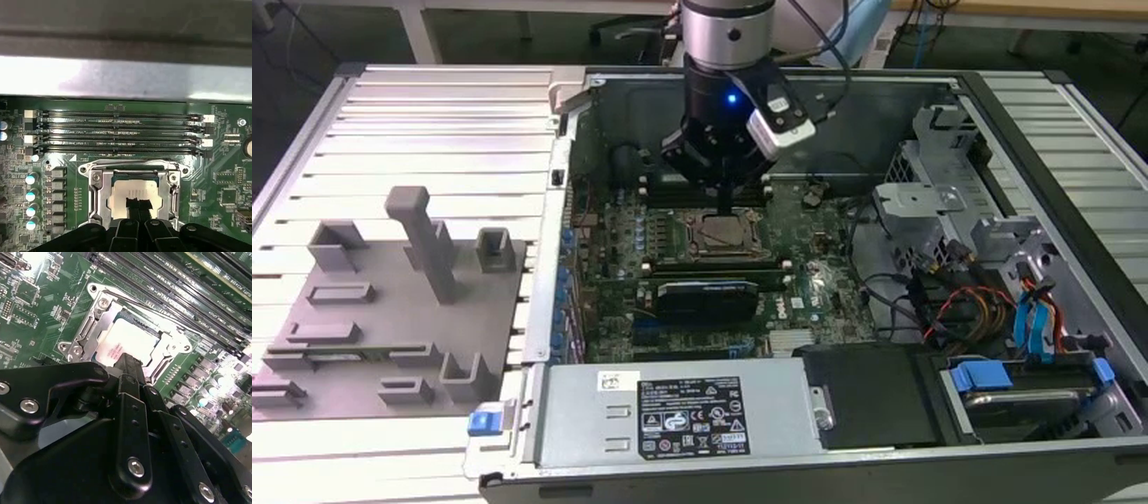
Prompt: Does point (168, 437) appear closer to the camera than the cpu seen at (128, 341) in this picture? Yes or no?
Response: Yes

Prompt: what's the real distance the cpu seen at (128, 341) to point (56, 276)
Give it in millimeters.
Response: 77

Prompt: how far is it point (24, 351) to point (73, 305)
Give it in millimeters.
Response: 63

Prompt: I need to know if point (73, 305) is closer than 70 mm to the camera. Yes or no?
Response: No

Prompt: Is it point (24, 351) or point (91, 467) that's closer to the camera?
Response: point (91, 467)

